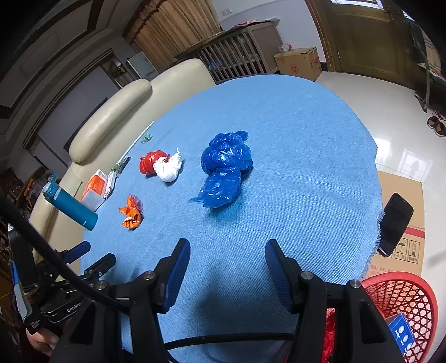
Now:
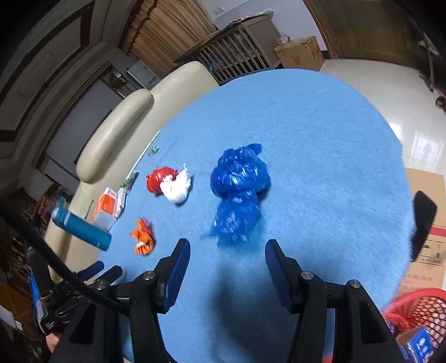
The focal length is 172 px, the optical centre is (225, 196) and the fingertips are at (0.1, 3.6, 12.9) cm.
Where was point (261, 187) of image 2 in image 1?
[245, 167]
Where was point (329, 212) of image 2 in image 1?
[302, 191]
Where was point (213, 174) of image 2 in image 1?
[204, 152]
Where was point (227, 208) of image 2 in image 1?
[213, 179]
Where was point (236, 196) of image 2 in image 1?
[222, 171]
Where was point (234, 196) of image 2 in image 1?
[220, 171]
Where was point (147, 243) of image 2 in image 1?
[135, 217]
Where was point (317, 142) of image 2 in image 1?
[297, 137]
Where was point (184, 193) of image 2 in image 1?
[175, 173]
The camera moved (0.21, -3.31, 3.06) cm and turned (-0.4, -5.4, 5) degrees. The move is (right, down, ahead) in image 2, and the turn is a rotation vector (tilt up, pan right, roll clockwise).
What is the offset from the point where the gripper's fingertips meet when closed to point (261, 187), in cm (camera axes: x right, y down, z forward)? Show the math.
Match in image 1: (245, 167)
Lens distortion: small
Without the rotation = (245, 167) rotated by (0.4, 5.4, -5) degrees = (259, 163)
Disparity in y = 163 - 187 = -24 px
Pixels from centre = 163 - 196 = -33 px
Depth = (focal length · move down - pixels from centre · move ahead) / disparity = (172 · (-3.31) - (-33) · 3.06) / (-24) = (-569.32 - (-100.98)) / (-24) = -468.34 / (-24) = 19.5 cm
Right of the camera = (x - centre x) · depth / focal length = (261 - 225) · 19.5 / 172 = 4.1 cm
Down from the camera = (y - centre y) · depth / focal length = (187 - 196) · 19.5 / 172 = -1.0 cm
Offset = (right, down, depth) - fingertips = (4.1, -1.0, 19.5) - (0.1, 3.6, 12.9) = (4.0, -4.6, 6.6) cm
If I closed now, would that point be between the fingertips? no
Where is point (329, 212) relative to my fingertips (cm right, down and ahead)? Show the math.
Match in image 1: (302, 191)
Lens distortion: too large to triangulate
Estimated depth ≈ 15.7 cm
Right of the camera ≈ 10.9 cm
Down from the camera ≈ 1.7 cm
Offset = (right, down, depth) - fingertips = (10.9, 1.7, 15.7) - (0.1, 3.6, 12.9) = (10.8, -1.9, 2.8) cm
If I closed now, would that point be between the fingertips? no
